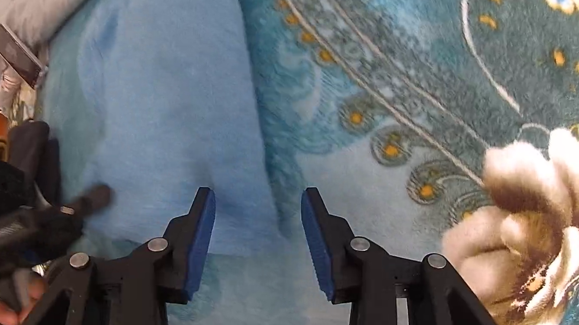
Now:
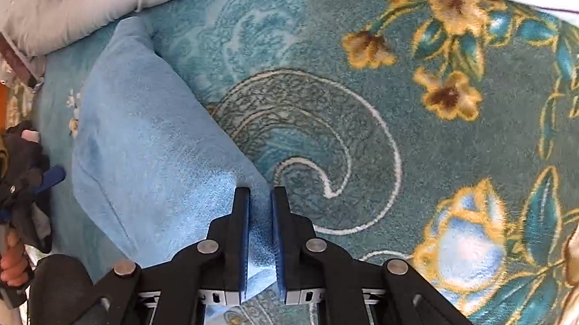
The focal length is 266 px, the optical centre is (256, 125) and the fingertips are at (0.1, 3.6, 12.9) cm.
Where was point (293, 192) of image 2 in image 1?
out of view
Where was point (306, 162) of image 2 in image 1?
out of view
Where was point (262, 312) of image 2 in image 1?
[425, 99]
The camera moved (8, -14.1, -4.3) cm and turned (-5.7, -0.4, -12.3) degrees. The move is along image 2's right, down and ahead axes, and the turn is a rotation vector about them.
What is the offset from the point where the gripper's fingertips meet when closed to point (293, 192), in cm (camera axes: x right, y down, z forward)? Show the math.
In image 1: out of view, so can't triangulate
Estimated depth ≈ 14.8 cm
Right of the camera ≈ 2.2 cm
Down from the camera ≈ 3.9 cm
Offset = (right, down, depth) - fingertips = (2.2, 3.9, 14.8) - (0.1, 3.6, 12.9) = (2.1, 0.3, 1.9) cm
If I closed now, would that point be between the fingertips? no
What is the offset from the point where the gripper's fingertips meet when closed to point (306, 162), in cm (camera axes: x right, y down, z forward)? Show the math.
In image 1: out of view, so can't triangulate
Estimated depth ≈ 14.5 cm
Right of the camera = (x - centre x) * depth / focal length = (306 - 256) * 14.5 / 266 = 2.7 cm
Down from the camera = (y - centre y) * depth / focal length = (162 - 125) * 14.5 / 266 = 2.0 cm
Offset = (right, down, depth) - fingertips = (2.7, 2.0, 14.5) - (0.1, 3.6, 12.9) = (2.6, -1.6, 1.6) cm
If I closed now, would that point be between the fingertips? no
